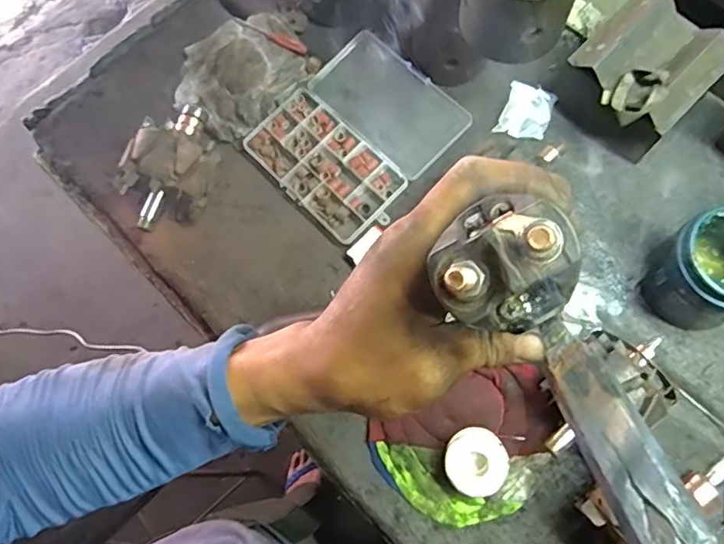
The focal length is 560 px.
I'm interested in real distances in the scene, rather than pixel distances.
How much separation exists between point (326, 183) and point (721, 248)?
404mm

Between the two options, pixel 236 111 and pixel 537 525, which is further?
pixel 236 111

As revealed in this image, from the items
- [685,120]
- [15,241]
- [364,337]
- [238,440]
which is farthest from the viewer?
[15,241]

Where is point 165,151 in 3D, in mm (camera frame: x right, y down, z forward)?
(-194, -120, 567)

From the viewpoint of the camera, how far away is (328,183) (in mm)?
615

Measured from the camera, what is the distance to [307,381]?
26.5cm

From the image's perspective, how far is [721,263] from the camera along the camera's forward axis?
0.54 metres

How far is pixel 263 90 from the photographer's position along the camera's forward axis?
0.65 meters

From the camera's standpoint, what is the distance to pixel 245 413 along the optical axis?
0.949 feet

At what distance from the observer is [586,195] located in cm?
58.8

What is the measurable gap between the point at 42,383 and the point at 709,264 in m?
0.57

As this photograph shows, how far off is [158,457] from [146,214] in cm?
32.5

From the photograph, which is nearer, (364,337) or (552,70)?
(364,337)

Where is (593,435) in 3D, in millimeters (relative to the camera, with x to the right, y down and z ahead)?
(73, 52, 177)

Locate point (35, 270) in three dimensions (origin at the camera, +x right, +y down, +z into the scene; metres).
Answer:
(-1.007, -0.005, 1.793)

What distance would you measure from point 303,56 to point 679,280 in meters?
0.47

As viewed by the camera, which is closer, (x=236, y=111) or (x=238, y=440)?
(x=238, y=440)

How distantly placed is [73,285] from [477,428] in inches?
67.64

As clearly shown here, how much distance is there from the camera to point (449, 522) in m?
0.51

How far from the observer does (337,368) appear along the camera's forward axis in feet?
0.84

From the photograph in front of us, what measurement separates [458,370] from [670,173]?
0.47 m

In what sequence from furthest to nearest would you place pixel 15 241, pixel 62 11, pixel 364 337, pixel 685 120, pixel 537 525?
pixel 62 11 > pixel 15 241 > pixel 685 120 > pixel 537 525 > pixel 364 337

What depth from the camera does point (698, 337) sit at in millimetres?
540
